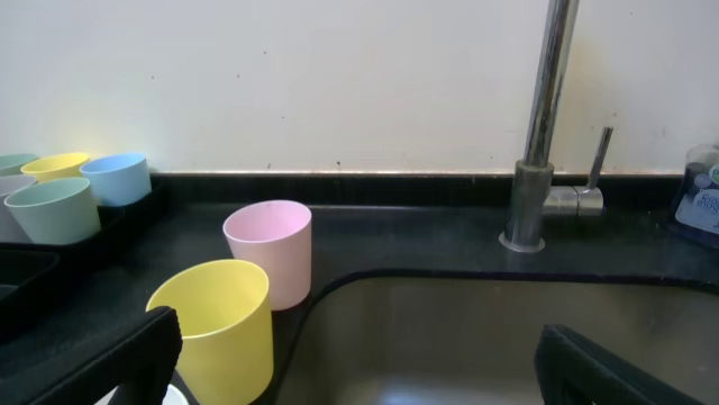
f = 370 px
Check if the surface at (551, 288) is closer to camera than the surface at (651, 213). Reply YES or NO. YES
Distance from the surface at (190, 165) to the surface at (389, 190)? 28.7 centimetres
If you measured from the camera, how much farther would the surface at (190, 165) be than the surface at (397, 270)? 14.4 centimetres
